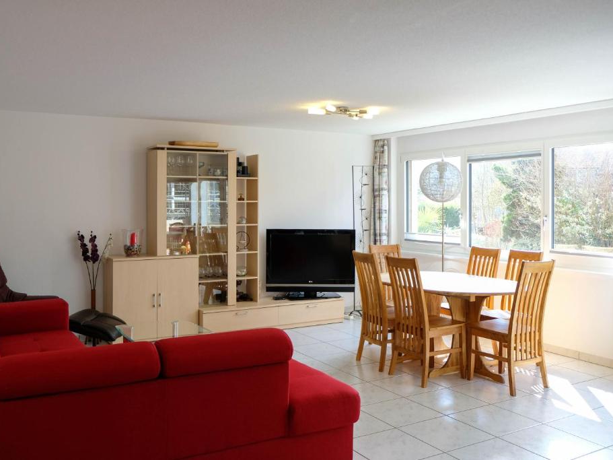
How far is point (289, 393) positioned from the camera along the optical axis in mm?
2927

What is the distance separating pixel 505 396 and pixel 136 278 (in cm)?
372

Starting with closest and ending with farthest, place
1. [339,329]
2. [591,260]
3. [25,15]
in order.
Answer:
[25,15]
[591,260]
[339,329]

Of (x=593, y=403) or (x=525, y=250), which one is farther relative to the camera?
(x=525, y=250)

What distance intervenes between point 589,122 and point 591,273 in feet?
4.84

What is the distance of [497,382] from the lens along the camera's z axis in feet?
15.9

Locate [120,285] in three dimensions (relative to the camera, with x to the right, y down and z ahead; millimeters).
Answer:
(-1923, 569, 5896)

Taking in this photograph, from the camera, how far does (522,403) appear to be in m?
4.35

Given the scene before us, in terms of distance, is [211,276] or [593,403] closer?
[593,403]

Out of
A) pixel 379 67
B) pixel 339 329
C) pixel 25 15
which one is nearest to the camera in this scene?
pixel 25 15

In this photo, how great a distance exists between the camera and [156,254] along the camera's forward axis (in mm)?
6178

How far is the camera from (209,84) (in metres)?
4.48

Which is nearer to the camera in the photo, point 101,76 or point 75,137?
point 101,76

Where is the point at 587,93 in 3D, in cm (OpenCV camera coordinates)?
(239, -116, 493)

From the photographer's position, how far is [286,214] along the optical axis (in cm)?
738

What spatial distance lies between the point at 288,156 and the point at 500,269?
2915 mm

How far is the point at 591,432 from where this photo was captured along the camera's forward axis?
12.5 feet

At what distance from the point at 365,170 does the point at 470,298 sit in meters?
3.55

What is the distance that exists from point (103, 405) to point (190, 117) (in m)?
4.29

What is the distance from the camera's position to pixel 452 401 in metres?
4.40

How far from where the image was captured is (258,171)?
6.77 metres

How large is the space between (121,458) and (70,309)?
393cm

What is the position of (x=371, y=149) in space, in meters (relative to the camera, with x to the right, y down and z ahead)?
(0.91, -1.13, 8.06)
